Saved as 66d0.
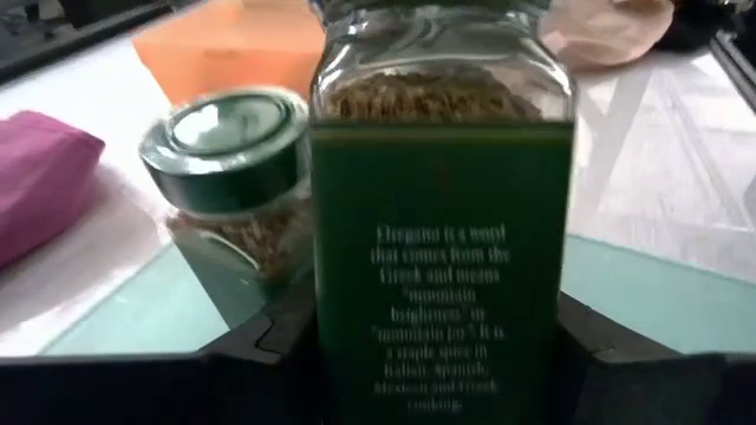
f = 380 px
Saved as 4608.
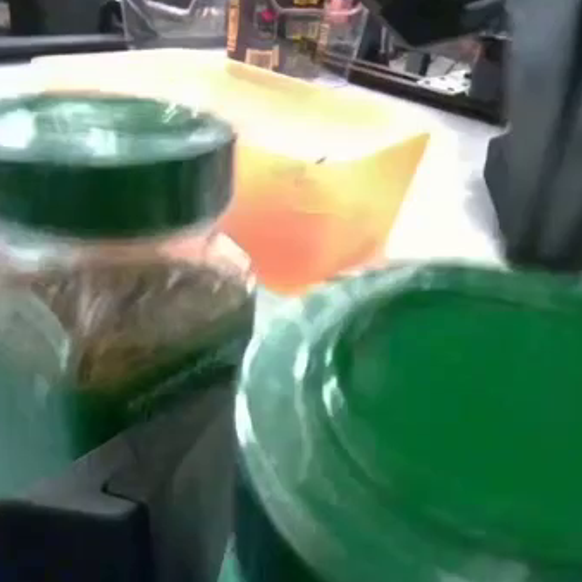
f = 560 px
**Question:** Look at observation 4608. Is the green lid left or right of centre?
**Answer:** left

